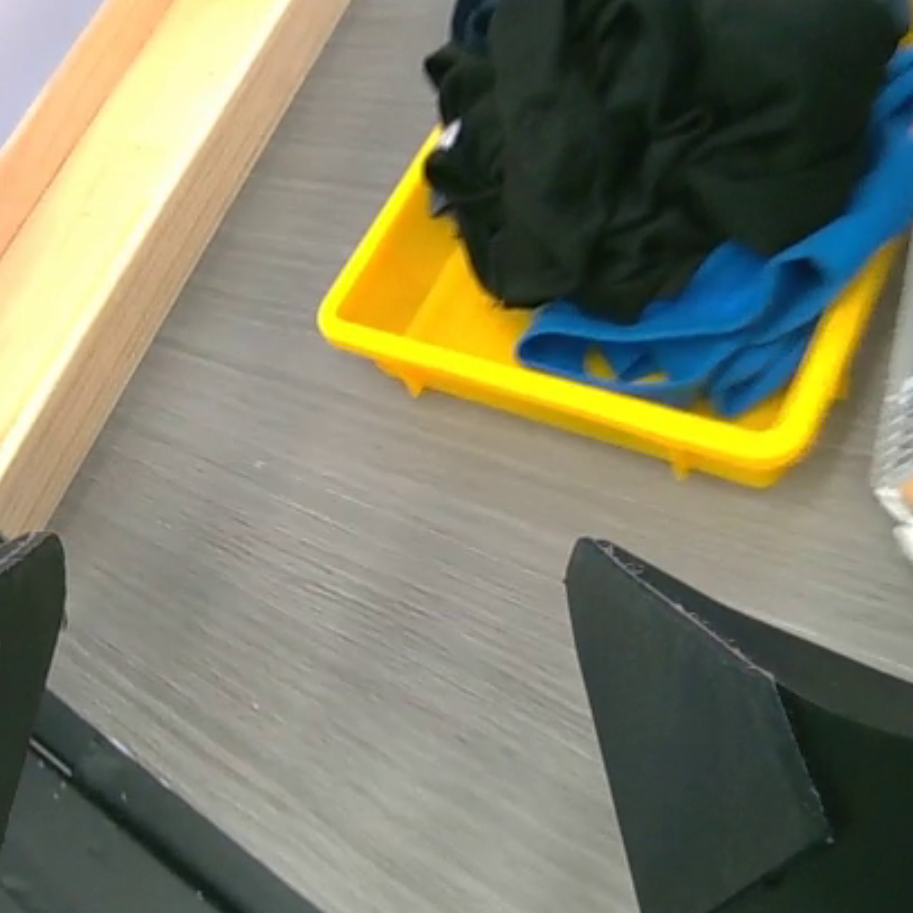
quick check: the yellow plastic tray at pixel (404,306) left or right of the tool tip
right
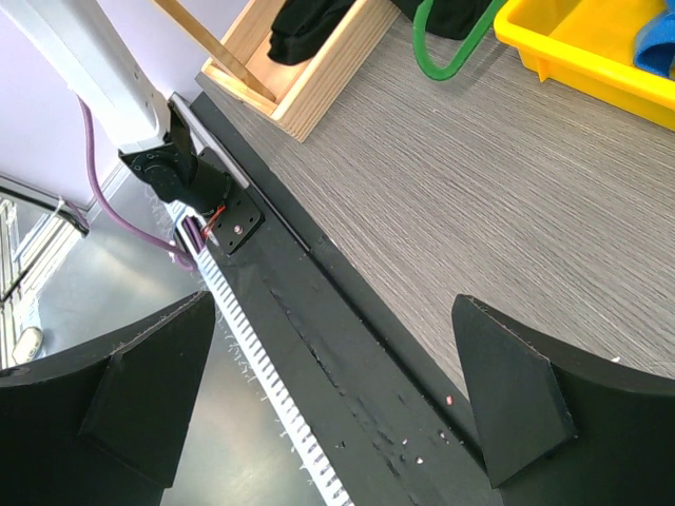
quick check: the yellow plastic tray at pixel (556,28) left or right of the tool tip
right
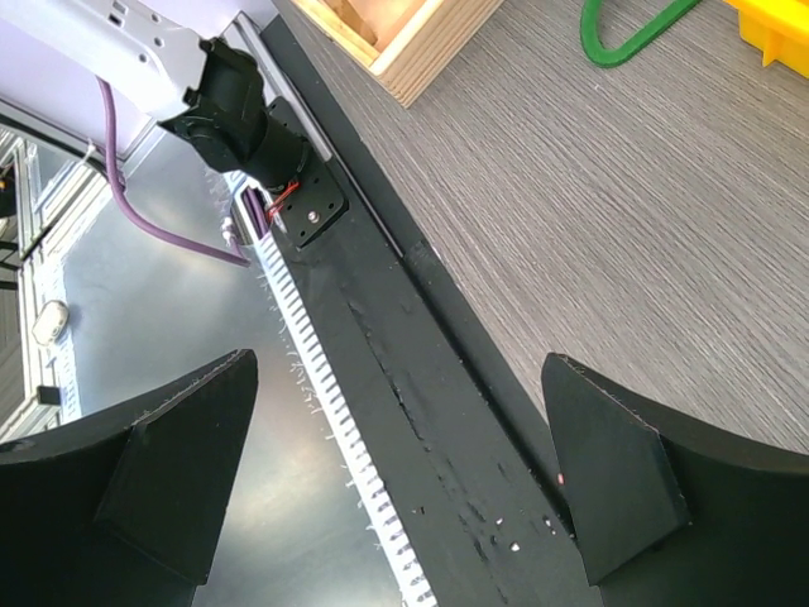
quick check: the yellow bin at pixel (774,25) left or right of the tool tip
right
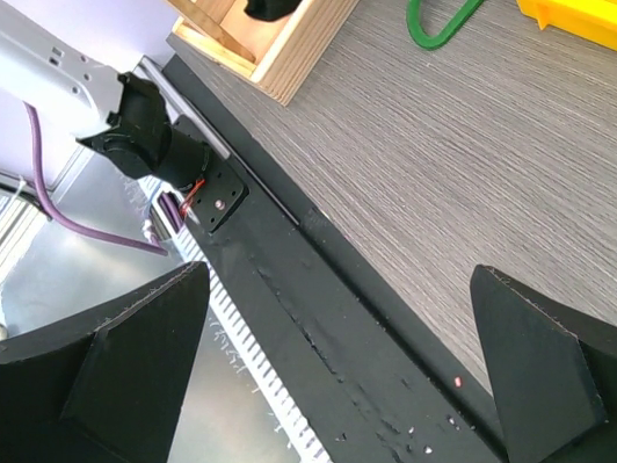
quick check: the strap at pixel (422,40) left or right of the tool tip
right
